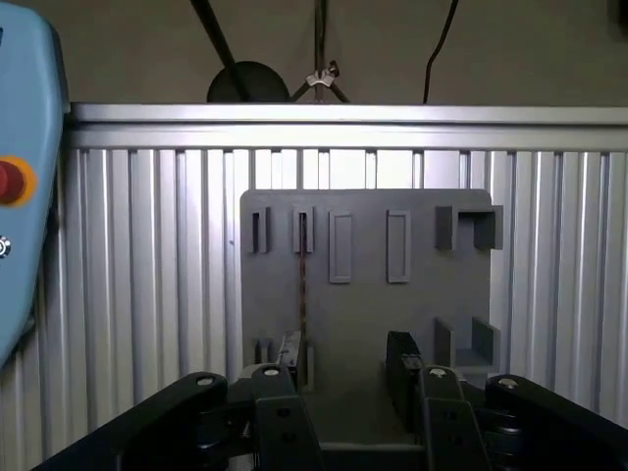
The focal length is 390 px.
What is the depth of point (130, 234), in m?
0.32
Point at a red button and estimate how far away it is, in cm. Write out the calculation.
Position in the image: (12, 177)
Edges: (12, 164), (12, 202)
Size in pixels = 202 − 164 = 38 px
True size ≈ 2.7 cm
Distance = focal length × true size / size in pixels = 390 × 2.7 / 38 = 27.7 cm
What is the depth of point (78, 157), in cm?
31.9
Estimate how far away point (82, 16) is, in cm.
106.3
